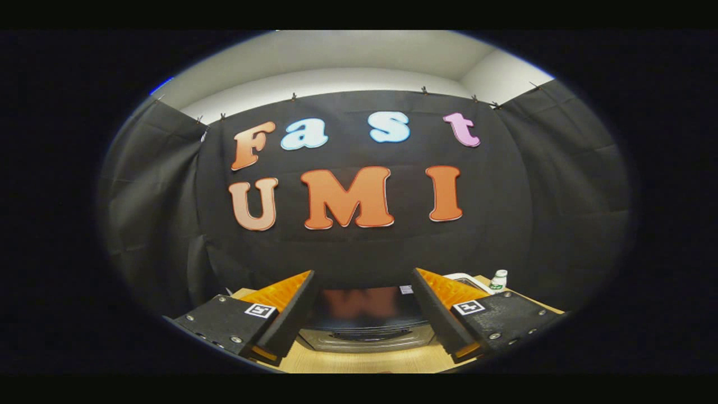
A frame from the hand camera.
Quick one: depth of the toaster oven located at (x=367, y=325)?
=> Estimated at 13.0 in.
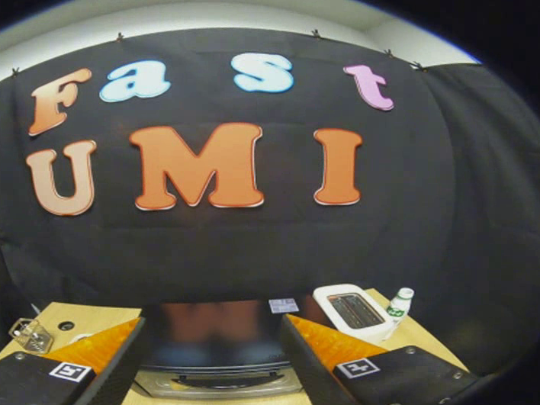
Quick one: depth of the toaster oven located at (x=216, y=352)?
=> Estimated at 13.1 in.
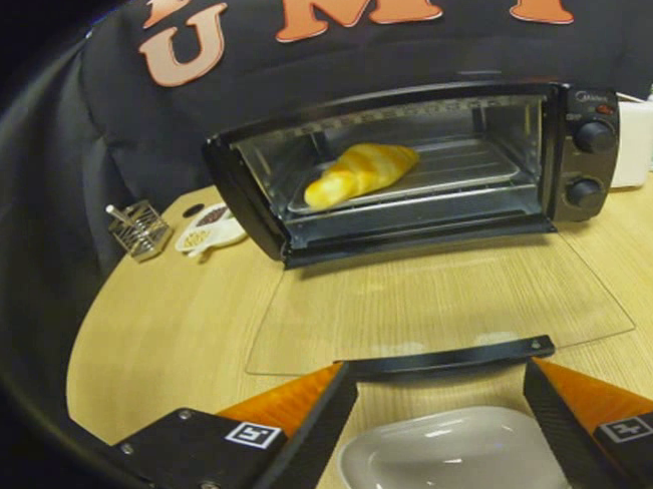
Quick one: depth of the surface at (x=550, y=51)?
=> Estimated at 21.4 in.
